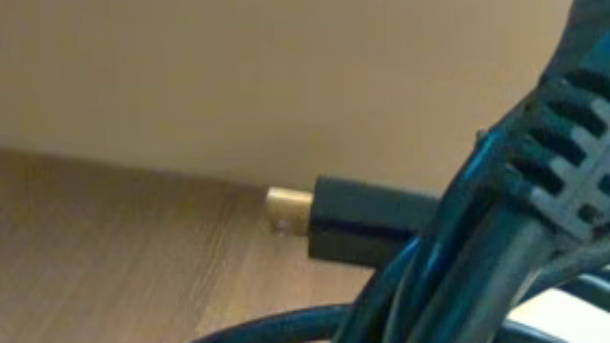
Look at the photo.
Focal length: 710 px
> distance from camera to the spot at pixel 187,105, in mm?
About 912 millimeters.
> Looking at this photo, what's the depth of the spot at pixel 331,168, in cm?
About 92.2 centimeters.
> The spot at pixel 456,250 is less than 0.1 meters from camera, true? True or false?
True.
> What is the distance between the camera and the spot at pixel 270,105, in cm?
About 89.7 centimeters.
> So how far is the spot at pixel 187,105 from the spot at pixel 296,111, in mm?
About 138 millimeters.
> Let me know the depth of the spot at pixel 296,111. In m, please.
About 0.897 meters.
